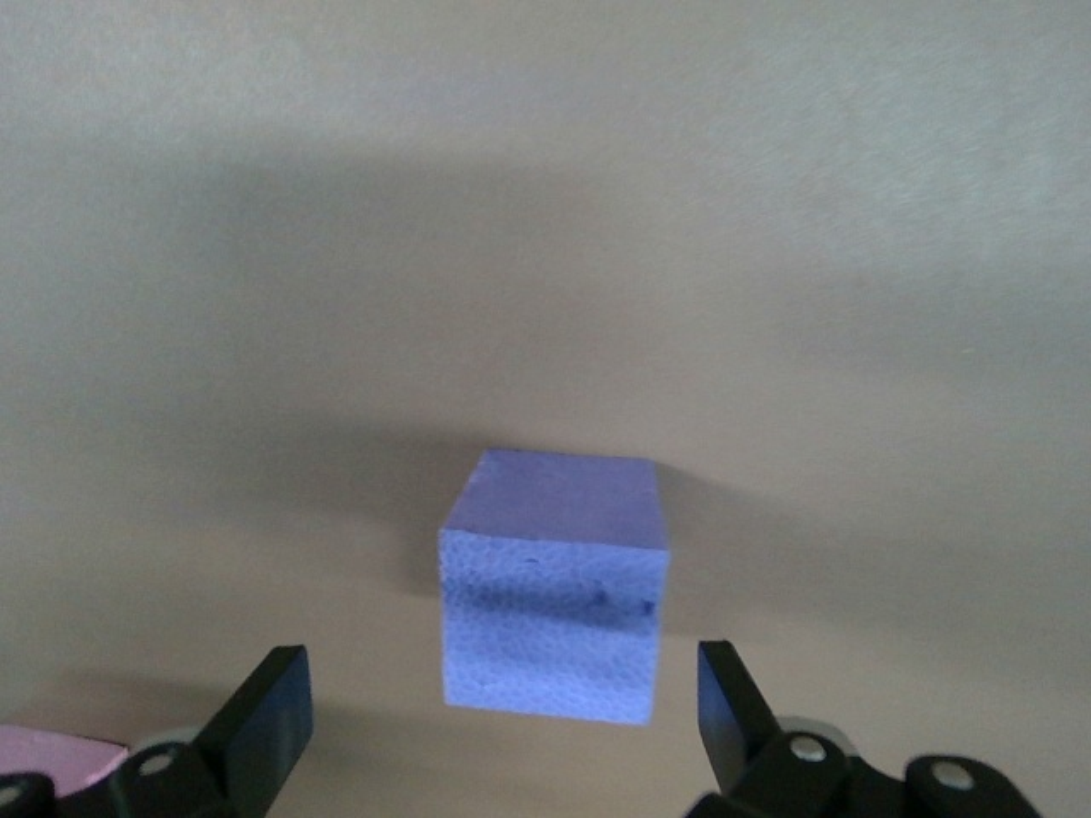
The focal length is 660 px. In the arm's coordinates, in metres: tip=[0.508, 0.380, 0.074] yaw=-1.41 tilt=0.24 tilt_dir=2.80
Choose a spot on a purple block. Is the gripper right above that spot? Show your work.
Purple block: pixel (553, 587)
Spot straight below the gripper: (513, 622)
Offset right in the picture ≈ 0.011 m
Offset up in the picture ≈ 0.011 m
Picture right, in the arm's axes = (cos(yaw), sin(yaw)) = (cos(-1.41), sin(-1.41)) = (0.160, -0.987)
Picture up, in the arm's axes = (-sin(yaw), cos(yaw)) = (0.987, 0.160)
Move = offset right · picture right + offset up · picture up = 0.011 · (0.160, -0.987) + 0.011 · (0.987, 0.160) = (0.013, -0.009) m
Target = tip + move = (0.508, 0.380) + (0.013, -0.009) = (0.521, 0.371) m
Length of the move = √(0.013² + (-0.009)²) = 0.016 m
Lined up (within 0.02 m)? 0.016 < 0.02, so yes
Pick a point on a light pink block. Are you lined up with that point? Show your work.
Light pink block: pixel (53, 750)
Spot straight below the gripper: (513, 622)
Offset right in the picture ≈ -0.218 m
Offset up in the picture ≈ -0.125 m
Picture right, in the arm's axes = (cos(yaw), sin(yaw)) = (cos(-1.41), sin(-1.41)) = (0.160, -0.987)
Picture up, in the arm's axes = (-sin(yaw), cos(yaw)) = (0.987, 0.160)
Move = offset right · picture right + offset up · picture up = -0.218 · (0.160, -0.987) + (-0.125) · (0.987, 0.160) = (-0.158, 0.195) m
Target = tip + move = (0.508, 0.380) + (-0.158, 0.195) = (0.350, 0.575) m
Length of the move = √((-0.158)² + 0.195²) = 0.251 m
Lined up (within 0.02 m)? 0.251 ≥ 0.02, so no
